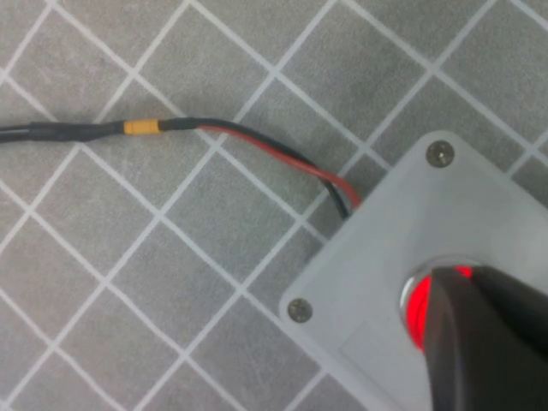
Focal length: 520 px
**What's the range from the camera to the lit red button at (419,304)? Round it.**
5 in

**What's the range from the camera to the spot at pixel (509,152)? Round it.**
7 in

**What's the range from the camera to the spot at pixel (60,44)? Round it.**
9 in

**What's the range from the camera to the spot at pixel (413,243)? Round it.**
6 in

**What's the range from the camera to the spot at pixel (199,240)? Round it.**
9 in

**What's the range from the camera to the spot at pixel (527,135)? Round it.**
7 in

